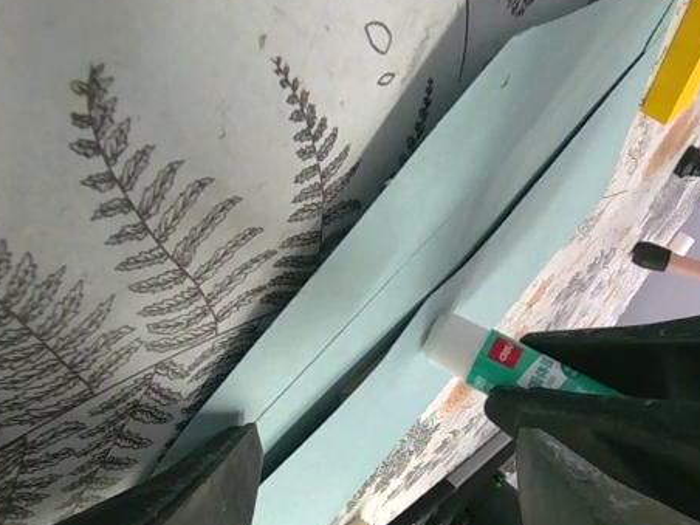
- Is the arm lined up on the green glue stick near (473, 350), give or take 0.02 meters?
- No.
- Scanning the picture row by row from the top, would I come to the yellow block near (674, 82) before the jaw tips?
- Yes.
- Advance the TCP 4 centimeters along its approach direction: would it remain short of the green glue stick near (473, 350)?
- Yes.
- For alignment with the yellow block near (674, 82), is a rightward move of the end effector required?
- Yes.
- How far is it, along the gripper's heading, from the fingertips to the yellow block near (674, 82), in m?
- That'd be 0.158 meters.
